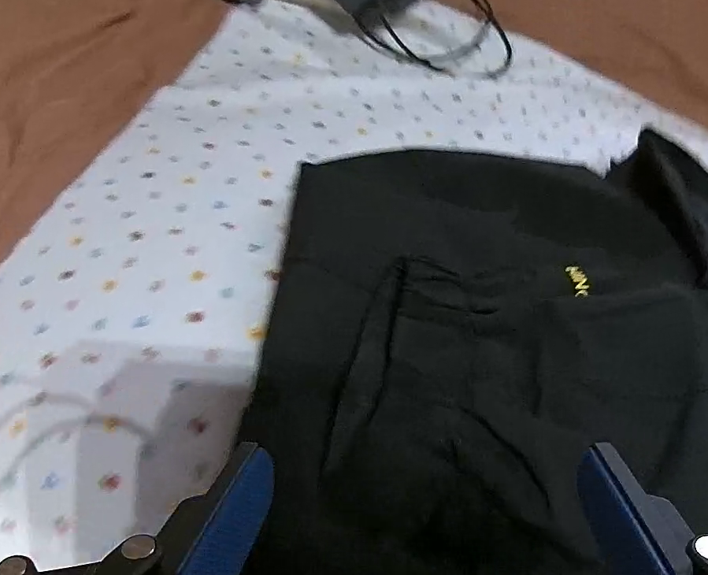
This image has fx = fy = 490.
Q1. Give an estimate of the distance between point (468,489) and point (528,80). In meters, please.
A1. 0.370 m

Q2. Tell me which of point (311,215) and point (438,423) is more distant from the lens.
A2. point (311,215)

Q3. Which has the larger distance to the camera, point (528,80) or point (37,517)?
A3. point (528,80)

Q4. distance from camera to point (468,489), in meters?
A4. 0.155 m

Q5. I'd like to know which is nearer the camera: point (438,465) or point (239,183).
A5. point (438,465)

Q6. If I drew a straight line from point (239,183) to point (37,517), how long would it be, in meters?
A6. 0.210 m

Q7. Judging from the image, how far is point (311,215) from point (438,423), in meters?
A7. 0.125 m

